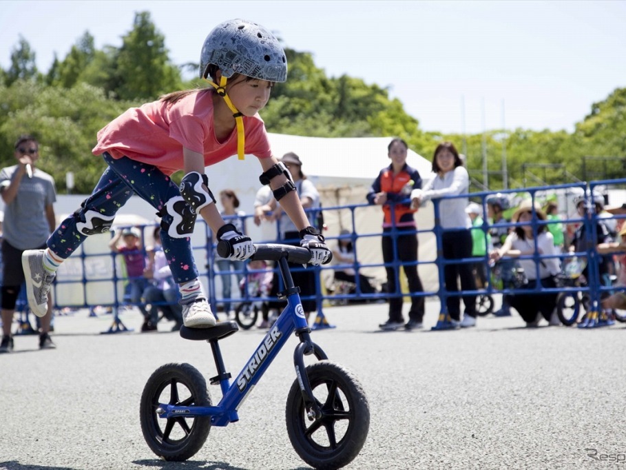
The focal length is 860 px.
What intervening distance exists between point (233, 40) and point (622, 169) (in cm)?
5635

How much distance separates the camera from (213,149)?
389cm

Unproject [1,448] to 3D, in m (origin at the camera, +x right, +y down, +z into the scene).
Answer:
(-1.51, 1.03, 4.19)

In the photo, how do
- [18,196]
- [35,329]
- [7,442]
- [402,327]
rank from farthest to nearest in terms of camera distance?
[35,329] > [402,327] > [18,196] > [7,442]

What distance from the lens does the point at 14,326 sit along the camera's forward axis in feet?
47.6

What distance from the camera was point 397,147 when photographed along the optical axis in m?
9.95

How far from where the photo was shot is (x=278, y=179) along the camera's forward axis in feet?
13.1

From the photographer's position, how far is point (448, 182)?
9.99 m

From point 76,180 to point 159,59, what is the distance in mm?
12032

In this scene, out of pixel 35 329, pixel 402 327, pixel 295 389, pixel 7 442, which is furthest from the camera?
pixel 35 329

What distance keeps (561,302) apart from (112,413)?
644cm

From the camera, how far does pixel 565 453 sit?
138 inches

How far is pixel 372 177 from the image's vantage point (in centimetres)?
1649

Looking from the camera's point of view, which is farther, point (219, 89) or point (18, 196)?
point (18, 196)

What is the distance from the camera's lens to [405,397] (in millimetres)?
5047

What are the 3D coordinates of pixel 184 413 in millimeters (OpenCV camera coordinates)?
(-558, 775, 3754)

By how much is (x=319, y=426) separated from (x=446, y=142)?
6.92 m

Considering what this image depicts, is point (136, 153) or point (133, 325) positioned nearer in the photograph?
point (136, 153)

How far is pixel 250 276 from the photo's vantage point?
45.5 feet

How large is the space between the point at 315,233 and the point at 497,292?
635 cm

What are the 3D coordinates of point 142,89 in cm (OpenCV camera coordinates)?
(-1112, -948, 5639)

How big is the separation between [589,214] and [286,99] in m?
46.1

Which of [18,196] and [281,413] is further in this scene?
[18,196]
